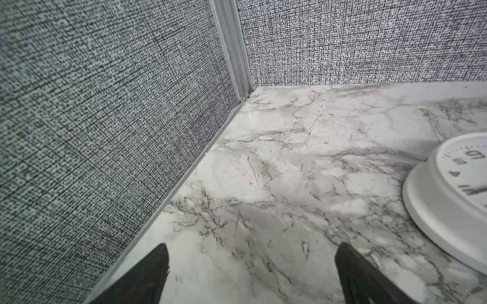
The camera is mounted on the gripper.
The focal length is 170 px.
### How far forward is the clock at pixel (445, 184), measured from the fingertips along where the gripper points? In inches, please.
2.0

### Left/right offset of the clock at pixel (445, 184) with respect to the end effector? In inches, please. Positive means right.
6.4

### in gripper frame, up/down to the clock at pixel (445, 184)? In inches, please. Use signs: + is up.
0.2

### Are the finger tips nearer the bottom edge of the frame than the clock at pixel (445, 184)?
yes

